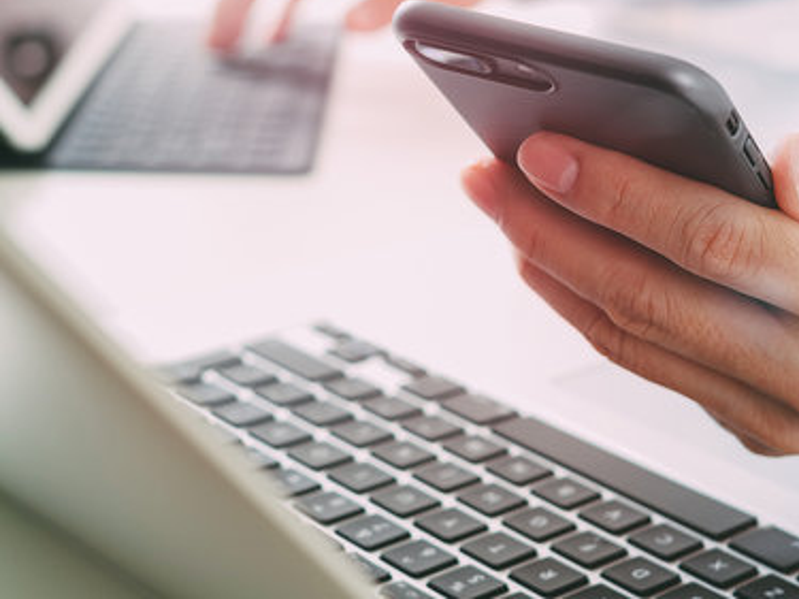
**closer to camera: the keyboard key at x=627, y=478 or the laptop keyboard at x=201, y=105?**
the keyboard key

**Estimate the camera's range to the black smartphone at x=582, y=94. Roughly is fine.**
about 21 inches

